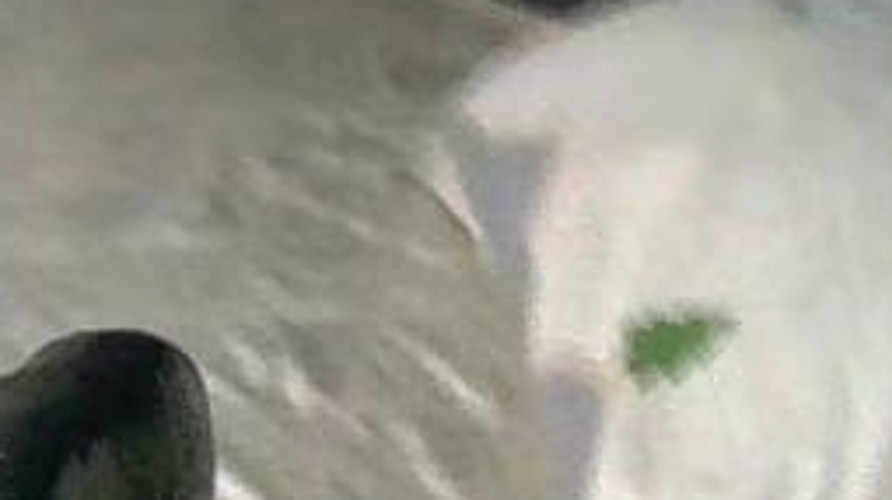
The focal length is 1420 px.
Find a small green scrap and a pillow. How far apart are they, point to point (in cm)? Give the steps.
Small green scrap: pixel (666, 344), depth ≈ 55.8 cm
Pillow: pixel (820, 239), depth ≈ 57.5 cm
Offset in the image plane ≈ 7.7 cm
Depth offset = 57.5 - 55.8 = 1.7 cm
Straight-line distance = sqrt(offset in the image plane^2 + depth offset^2) = sqrt(7.7^2 + 1.7^2) = 7.9 cm
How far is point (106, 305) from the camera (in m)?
0.865
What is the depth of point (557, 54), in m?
0.814
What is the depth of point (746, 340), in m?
0.544
